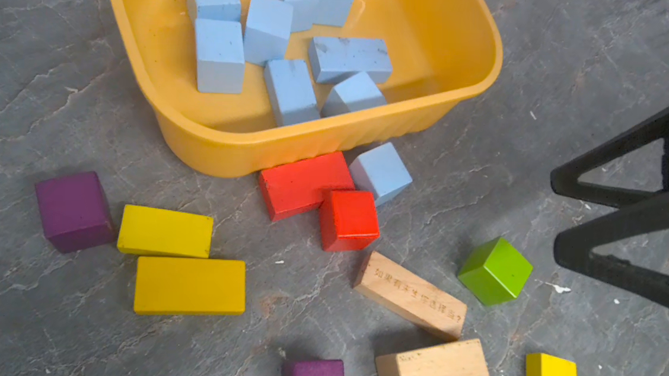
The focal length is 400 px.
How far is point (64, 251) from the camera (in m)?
0.22
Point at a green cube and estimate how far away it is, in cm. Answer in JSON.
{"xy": [496, 270], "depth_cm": 26.4}
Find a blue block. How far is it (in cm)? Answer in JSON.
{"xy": [216, 35], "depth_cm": 25.2}
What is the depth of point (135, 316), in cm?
22.4
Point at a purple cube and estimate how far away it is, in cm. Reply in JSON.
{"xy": [69, 198], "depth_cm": 20.4}
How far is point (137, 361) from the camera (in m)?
0.22
